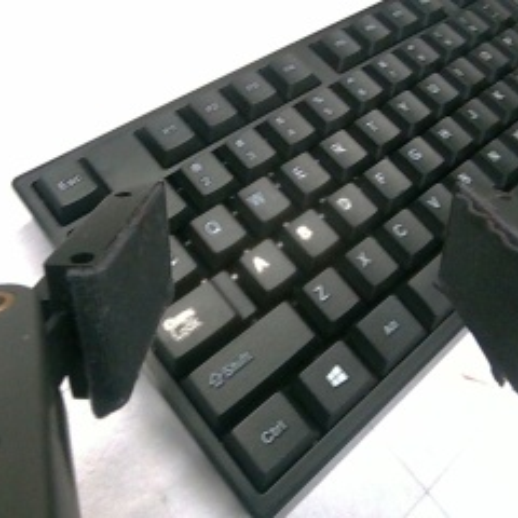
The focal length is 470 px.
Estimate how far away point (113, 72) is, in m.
0.196
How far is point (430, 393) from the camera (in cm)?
15.4
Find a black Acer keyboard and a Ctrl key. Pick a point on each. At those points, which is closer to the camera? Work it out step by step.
Black Acer keyboard: at (510, 93), depth ≈ 19.7 cm
Ctrl key: at (270, 437), depth ≈ 12.4 cm
Depths: 12.4 < 19.7
Answer: Ctrl key
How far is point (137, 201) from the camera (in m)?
0.097
